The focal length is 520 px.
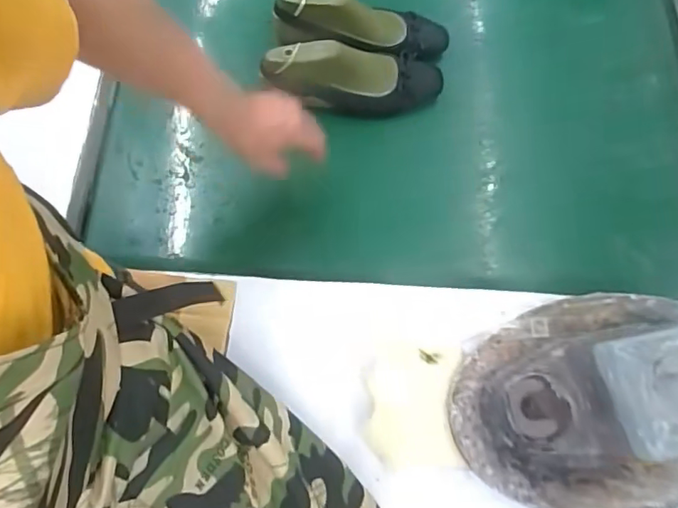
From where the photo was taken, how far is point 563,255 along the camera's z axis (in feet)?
2.318

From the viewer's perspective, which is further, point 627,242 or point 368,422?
point 627,242

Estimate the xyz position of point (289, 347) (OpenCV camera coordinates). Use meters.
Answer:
(-0.061, 0.107, 0.631)

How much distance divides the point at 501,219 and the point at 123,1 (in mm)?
527

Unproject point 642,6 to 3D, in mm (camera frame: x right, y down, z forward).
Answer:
(479, -396, 828)

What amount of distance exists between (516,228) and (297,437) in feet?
1.292

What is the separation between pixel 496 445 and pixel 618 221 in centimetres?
35.3

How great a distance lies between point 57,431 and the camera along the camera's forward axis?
0.836 feet

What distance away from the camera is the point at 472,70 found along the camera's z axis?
0.781 m

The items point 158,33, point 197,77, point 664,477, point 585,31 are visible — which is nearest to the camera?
point 158,33

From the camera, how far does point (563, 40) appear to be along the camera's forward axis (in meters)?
0.823

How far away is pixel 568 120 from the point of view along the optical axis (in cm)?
77.9

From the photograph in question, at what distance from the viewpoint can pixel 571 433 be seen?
0.555m

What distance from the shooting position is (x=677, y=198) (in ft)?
2.393

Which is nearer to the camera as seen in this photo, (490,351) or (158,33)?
(158,33)

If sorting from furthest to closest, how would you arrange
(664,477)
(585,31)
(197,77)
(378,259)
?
1. (585,31)
2. (378,259)
3. (664,477)
4. (197,77)

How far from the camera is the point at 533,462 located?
58.2cm

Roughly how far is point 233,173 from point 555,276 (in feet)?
1.453

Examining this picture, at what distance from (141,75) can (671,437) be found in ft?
1.857

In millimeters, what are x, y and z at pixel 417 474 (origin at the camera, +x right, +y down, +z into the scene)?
(78, 222, 576)

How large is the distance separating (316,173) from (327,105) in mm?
113

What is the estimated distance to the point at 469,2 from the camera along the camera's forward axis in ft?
2.657

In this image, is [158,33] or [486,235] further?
[486,235]
